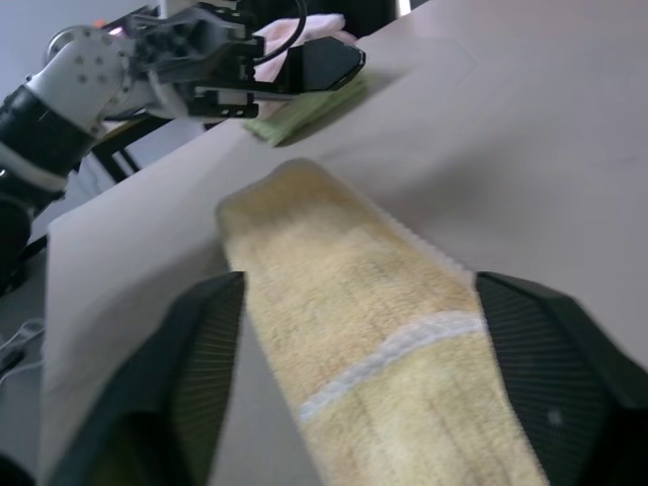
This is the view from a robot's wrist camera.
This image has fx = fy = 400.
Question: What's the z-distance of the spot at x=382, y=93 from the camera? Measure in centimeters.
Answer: 45.3 centimeters

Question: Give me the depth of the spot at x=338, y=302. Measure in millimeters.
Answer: 214 millimeters

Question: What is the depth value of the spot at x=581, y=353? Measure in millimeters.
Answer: 65 millimeters

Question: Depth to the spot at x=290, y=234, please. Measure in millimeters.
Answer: 282 millimeters

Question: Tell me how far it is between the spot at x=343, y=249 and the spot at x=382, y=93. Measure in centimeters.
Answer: 27.7 centimeters

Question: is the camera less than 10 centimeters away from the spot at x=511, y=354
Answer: Yes

